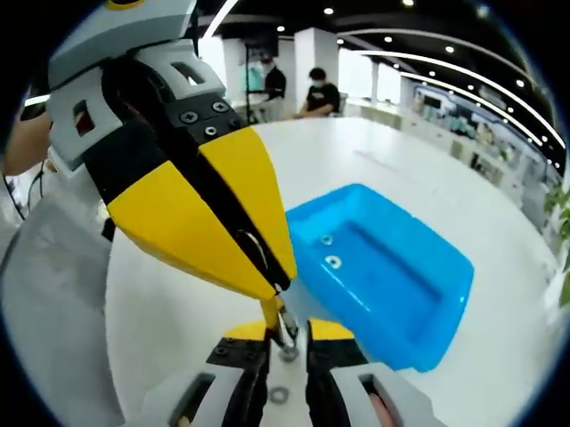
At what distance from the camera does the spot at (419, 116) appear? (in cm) 319.8 centimeters.
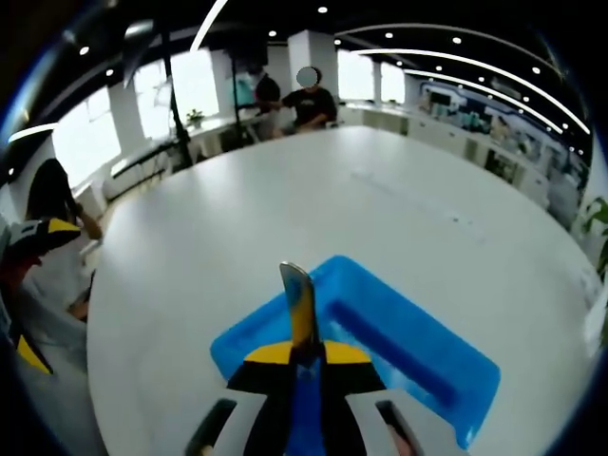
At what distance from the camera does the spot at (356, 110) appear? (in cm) 244.7 centimeters.
